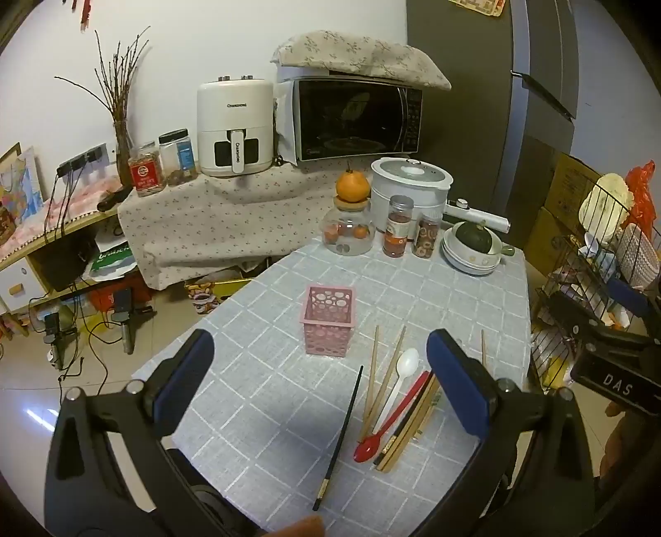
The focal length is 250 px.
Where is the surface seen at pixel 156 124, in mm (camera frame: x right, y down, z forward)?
(-590, -492, 684)

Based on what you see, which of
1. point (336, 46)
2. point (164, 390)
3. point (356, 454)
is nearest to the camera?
point (164, 390)

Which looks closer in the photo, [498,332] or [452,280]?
[498,332]

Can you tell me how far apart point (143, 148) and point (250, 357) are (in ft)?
2.04

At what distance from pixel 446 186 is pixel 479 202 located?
0.38m

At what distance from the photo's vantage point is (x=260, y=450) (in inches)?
10.89

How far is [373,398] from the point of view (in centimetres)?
34.5

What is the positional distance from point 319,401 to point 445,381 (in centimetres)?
30.9

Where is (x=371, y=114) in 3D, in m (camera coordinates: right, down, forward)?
(0.157, -0.442, 0.669)

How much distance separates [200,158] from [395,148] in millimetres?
626

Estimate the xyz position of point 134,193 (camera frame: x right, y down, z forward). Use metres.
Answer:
(-0.561, -0.205, 0.601)

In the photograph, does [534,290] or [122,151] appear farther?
[534,290]

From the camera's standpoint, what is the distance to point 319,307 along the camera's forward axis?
43.1 centimetres

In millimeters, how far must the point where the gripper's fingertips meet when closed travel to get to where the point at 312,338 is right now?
263

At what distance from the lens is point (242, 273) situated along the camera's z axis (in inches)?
33.81

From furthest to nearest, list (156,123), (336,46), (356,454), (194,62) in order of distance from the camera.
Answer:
(156,123), (194,62), (336,46), (356,454)

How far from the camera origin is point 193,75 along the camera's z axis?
0.64m

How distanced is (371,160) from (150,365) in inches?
33.43

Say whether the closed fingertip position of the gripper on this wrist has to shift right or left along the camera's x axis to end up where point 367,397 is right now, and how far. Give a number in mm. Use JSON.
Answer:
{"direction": "right", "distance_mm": 74}

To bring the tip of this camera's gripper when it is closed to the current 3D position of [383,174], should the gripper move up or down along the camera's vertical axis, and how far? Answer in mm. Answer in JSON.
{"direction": "up", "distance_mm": 253}

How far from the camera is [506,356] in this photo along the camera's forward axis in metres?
0.37

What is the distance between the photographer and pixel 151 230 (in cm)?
64.1

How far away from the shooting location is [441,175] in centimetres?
62.9

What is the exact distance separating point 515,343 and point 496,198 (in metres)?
0.56

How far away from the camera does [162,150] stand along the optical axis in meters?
0.58

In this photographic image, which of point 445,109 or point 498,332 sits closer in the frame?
point 498,332

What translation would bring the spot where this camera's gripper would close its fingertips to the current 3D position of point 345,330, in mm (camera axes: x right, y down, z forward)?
(37, 66, 226)
